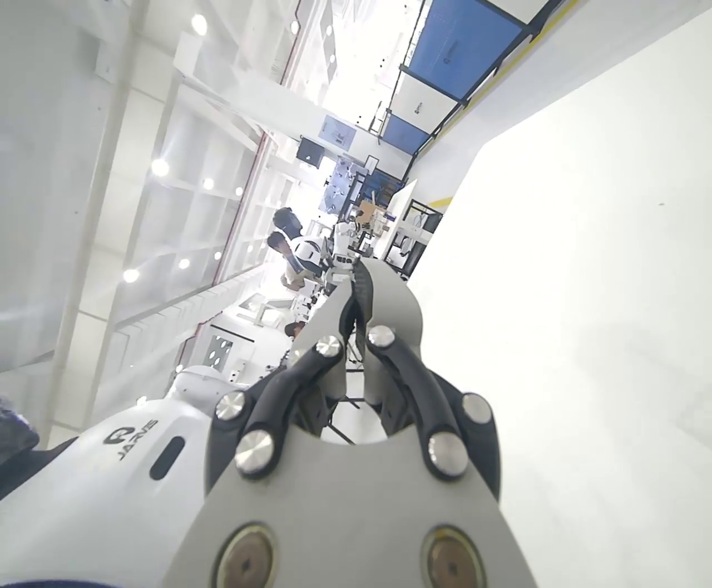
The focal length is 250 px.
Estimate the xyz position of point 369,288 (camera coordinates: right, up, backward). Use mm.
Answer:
(-2, -6, -110)

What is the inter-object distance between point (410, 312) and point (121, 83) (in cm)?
401.3

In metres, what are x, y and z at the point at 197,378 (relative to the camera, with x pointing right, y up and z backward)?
(-0.426, -0.247, -0.598)

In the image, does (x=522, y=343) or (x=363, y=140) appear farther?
(x=363, y=140)

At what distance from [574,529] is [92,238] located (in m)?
4.241

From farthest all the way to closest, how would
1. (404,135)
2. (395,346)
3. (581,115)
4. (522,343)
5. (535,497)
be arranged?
1. (404,135)
2. (581,115)
3. (522,343)
4. (535,497)
5. (395,346)

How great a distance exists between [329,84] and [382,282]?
6.138 metres

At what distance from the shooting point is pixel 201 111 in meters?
3.333

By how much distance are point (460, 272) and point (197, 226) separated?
15.922ft

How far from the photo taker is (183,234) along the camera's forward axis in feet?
12.923

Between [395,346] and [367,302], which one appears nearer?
[395,346]

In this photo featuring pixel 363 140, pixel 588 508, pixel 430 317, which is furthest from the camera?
pixel 363 140

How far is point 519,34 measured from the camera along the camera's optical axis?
228.6 centimetres

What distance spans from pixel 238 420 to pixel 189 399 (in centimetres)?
67.5

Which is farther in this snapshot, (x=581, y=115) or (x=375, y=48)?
(x=375, y=48)

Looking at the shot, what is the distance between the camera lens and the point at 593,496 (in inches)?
7.42

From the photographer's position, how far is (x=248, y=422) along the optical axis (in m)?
0.065

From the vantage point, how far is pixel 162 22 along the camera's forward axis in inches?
98.20

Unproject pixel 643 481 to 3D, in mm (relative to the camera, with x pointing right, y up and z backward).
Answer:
(183, -140, -167)

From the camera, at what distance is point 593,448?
202mm

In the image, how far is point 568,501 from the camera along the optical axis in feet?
0.662

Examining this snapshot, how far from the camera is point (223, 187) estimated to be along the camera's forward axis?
4.363 meters

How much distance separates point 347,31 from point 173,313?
5.646 m
